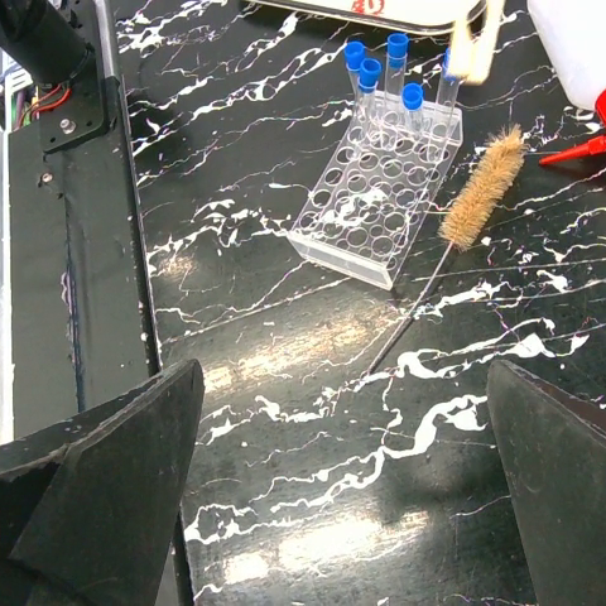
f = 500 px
### If the image's left-right axis were kept as is, which side of the red-capped translucent bottle at (601, 47) would the tan bristle brush at (498, 169) be on: left or right? Return JSON.
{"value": "left"}

### Suppose a bug flipped the camera feed horizontally. Would the red-capped translucent bottle at (601, 47) then show up to the left or right of the tan bristle brush at (498, 169)? Return JSON.
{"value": "left"}

